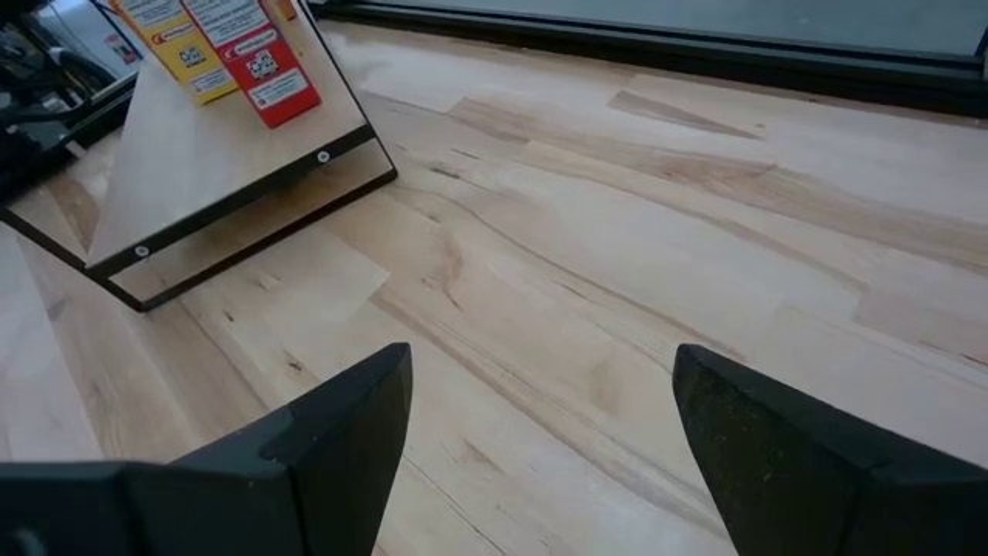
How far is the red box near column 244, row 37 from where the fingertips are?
That's about 33.4 centimeters.
